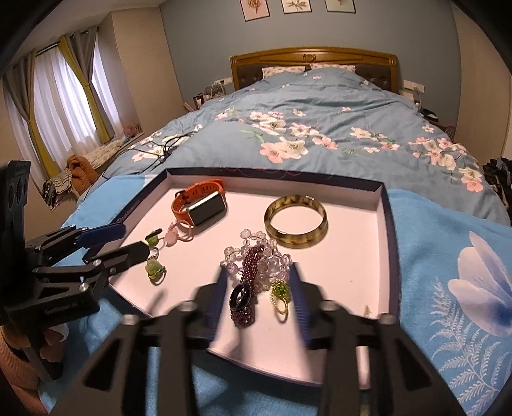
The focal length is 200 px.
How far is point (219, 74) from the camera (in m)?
1.927
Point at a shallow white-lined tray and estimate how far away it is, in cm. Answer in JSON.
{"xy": [349, 263], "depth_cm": 15.1}
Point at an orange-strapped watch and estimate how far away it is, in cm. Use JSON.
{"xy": [196, 204], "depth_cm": 20.0}
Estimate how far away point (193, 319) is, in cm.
7.3
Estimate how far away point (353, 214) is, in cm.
18.8
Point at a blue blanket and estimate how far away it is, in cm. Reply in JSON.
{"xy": [326, 120], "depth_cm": 71.3}
